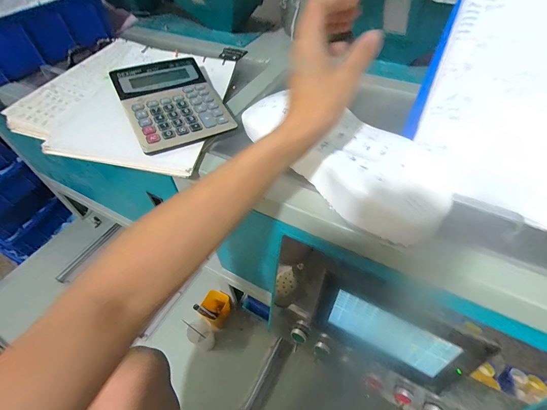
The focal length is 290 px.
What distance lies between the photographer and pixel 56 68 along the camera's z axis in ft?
1.858

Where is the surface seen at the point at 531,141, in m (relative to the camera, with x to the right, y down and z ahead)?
(0.301, -0.074, 0.334)

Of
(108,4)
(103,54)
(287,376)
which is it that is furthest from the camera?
(287,376)

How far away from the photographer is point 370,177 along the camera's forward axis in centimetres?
30.3

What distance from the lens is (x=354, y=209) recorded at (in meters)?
0.323

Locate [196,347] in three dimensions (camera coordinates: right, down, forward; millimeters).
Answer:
(-211, 388, 782)

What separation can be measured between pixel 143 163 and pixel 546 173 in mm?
503

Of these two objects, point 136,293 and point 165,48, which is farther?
point 165,48

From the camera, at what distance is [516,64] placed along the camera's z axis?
32.1 cm

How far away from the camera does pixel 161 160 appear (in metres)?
0.410

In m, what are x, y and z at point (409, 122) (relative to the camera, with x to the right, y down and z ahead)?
(0.192, -0.117, 0.405)

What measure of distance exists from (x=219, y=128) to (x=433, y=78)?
30.1cm

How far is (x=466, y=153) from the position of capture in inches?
14.37

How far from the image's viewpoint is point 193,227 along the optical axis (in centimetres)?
25.0

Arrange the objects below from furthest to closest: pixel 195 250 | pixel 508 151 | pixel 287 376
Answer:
pixel 287 376 → pixel 508 151 → pixel 195 250

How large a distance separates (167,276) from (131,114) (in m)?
0.283

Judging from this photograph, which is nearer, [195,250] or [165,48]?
[195,250]

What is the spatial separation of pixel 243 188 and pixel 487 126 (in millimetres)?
314

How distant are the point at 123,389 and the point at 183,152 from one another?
336mm

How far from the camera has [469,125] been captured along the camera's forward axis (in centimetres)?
35.8

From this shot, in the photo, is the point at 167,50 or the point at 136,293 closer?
the point at 136,293

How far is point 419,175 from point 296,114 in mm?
148

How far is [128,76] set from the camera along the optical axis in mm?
450
